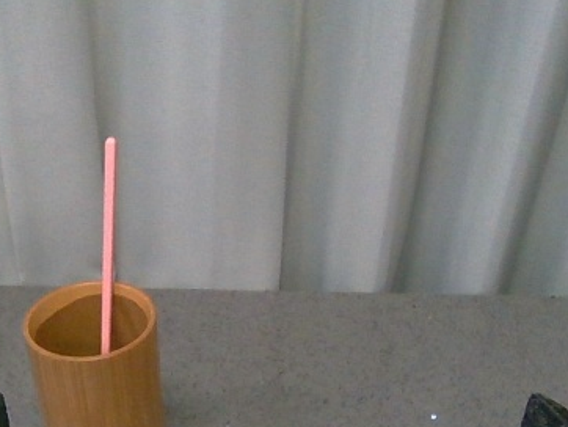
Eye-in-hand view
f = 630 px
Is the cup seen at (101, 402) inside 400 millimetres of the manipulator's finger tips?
yes
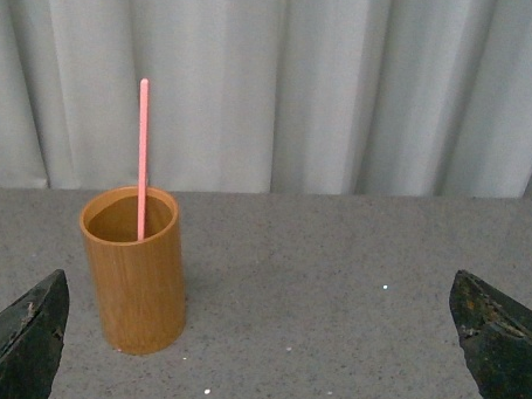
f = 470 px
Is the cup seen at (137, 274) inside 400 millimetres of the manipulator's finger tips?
yes
